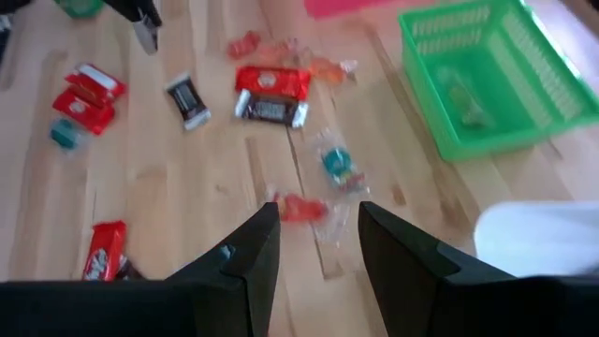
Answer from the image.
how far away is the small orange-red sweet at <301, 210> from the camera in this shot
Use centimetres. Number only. 27.5
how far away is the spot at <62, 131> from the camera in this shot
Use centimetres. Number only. 34.0
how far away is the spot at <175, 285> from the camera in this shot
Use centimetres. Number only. 3.5
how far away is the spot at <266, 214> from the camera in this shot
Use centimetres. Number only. 9.4
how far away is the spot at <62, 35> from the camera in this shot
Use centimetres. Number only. 43.4
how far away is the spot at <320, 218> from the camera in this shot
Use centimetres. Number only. 27.3
